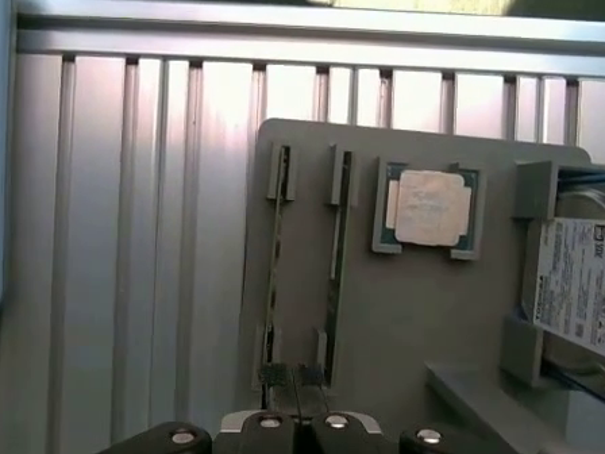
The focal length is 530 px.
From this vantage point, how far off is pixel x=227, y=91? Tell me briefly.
I'd say 32.7 cm.
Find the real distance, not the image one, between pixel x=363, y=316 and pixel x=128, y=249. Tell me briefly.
Straight line: 15.1 cm.
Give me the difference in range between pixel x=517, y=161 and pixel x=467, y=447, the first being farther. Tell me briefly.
23.8 cm more distance.
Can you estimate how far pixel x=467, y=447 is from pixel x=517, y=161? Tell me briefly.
Straight line: 27.2 cm.
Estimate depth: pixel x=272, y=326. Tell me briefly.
Pixel x=272, y=326 sits about 31.9 cm away.
